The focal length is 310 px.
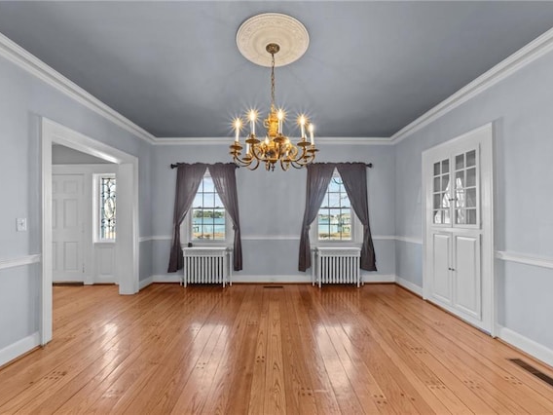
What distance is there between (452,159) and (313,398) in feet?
11.4

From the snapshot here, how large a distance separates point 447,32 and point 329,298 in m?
3.77

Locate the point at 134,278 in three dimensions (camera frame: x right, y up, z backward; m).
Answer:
(-2.41, -1.20, -5.20)

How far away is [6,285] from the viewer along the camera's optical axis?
2.74 meters

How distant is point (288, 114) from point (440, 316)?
136 inches

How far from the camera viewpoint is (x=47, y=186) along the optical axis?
3206 mm

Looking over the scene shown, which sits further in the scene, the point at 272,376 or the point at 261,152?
the point at 261,152

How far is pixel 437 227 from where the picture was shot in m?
4.45

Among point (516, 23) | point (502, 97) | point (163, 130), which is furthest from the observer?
point (163, 130)

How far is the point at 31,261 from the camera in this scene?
300 cm

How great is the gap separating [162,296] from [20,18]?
392cm

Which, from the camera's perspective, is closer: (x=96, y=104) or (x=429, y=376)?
(x=429, y=376)

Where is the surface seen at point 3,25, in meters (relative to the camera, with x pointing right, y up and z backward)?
(-2.18, 1.45, -2.44)

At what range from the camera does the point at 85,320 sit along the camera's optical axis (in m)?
3.90

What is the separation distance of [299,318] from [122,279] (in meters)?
3.16

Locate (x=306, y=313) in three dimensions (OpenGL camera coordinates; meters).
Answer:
(0.40, -1.42, -4.15)

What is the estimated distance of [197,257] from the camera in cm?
565

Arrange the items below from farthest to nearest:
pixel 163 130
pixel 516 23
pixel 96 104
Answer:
pixel 163 130, pixel 96 104, pixel 516 23

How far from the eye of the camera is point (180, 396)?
2224 mm

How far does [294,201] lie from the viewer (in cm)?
598

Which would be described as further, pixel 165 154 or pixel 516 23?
pixel 165 154

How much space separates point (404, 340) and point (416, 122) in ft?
11.0

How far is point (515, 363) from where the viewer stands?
2.74 m
